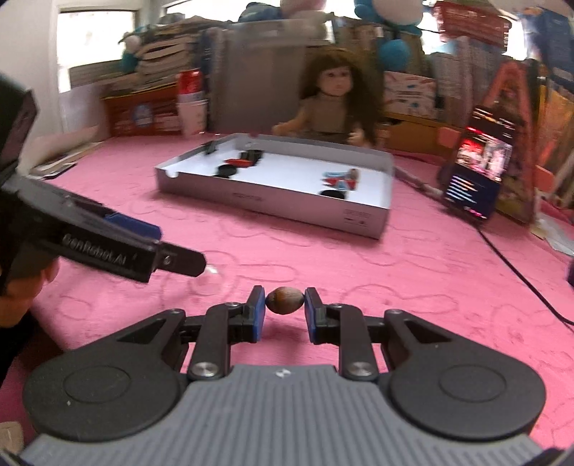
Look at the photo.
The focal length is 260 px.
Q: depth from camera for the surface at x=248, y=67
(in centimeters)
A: about 58.4 centimeters
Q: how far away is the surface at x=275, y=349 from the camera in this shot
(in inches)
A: about 6.2 inches
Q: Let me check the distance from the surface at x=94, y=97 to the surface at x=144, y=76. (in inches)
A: about 9.2 inches
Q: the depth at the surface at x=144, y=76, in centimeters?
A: about 61.4 centimeters
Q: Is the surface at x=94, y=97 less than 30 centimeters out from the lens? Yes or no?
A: no
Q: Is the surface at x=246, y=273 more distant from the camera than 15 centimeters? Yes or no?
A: yes
